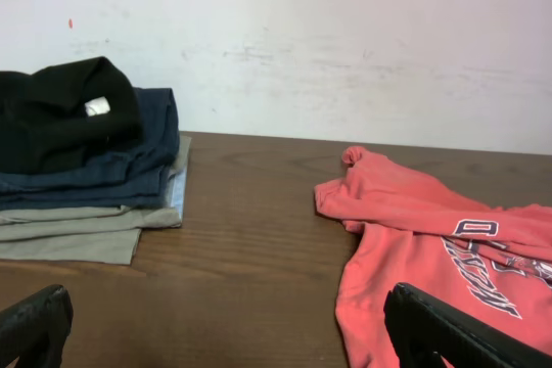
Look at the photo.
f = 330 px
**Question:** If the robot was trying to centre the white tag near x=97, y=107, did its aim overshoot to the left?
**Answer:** no

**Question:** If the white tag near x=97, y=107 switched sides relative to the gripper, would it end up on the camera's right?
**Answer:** yes

